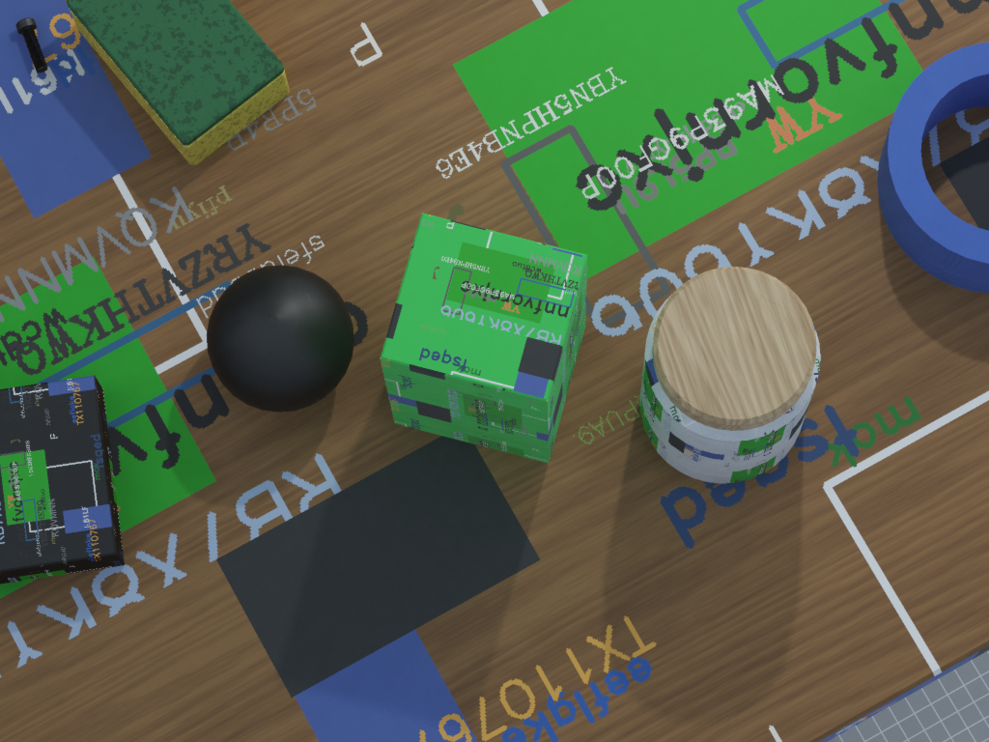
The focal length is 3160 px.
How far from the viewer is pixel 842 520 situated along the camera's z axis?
56.72 inches

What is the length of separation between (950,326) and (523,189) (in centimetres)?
20.8

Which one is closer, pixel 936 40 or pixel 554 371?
pixel 554 371

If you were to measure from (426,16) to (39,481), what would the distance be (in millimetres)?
289

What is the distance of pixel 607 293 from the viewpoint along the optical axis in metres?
1.468

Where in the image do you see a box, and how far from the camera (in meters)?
[485, 337], 1.336 meters

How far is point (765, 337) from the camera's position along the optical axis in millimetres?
1343

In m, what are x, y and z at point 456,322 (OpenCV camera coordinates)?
(-0.016, -0.021, 1.337)

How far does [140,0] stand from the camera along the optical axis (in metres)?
1.468

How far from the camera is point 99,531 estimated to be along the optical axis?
4.649 feet

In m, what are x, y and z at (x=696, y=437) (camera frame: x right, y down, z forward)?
(0.087, 0.029, 1.361)

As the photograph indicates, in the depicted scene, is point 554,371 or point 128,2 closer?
point 554,371

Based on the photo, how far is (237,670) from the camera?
1.430 m

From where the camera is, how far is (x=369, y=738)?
4.662 ft

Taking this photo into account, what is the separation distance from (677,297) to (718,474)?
11.0cm

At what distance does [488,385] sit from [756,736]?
21.7 centimetres

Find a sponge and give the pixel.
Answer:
[186,66]

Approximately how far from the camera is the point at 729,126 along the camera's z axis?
148.7cm
